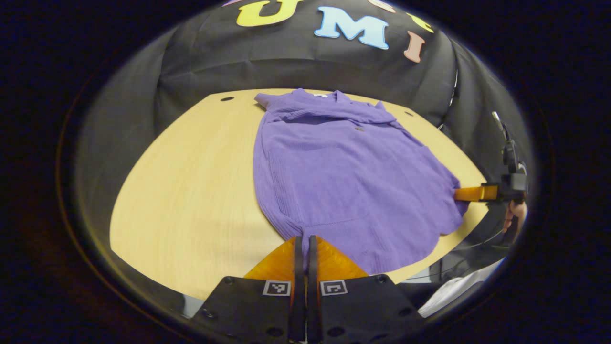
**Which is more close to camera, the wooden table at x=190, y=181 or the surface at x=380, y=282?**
surface at x=380, y=282

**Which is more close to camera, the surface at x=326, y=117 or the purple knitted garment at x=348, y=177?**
purple knitted garment at x=348, y=177

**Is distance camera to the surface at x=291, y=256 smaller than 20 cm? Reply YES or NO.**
YES

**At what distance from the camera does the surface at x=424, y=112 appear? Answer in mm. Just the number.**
685

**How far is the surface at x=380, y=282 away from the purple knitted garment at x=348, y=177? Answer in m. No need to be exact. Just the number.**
0.18

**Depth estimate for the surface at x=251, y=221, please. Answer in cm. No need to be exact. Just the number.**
17

